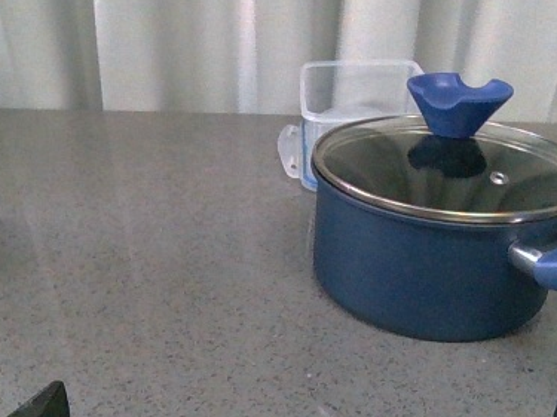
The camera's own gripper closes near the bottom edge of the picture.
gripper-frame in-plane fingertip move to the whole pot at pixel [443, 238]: Right 10 cm / down 8 cm.
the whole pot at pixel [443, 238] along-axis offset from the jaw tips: 21 cm.
